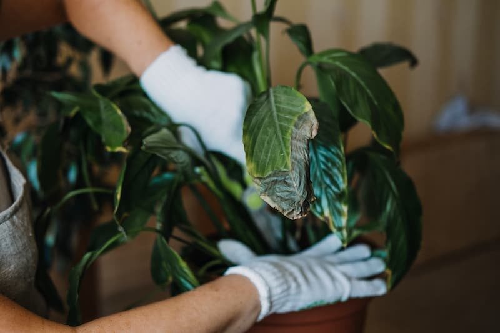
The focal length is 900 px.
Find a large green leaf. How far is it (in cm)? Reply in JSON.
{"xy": [329, 172], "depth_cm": 101.5}
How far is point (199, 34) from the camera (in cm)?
126.8
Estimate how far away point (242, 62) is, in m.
1.210
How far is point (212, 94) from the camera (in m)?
1.106
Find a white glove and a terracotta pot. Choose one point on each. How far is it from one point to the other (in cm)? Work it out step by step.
White glove: at (307, 275), depth ≈ 106.7 cm
Terracotta pot: at (318, 319), depth ≈ 107.8 cm
Offset in the image plane ≈ 5.6 cm
Depth offset = 107.8 - 106.7 = 1.1 cm
Distance = sqrt(offset in the image plane^2 + depth offset^2) = sqrt(5.6^2 + 1.1^2) = 5.7 cm
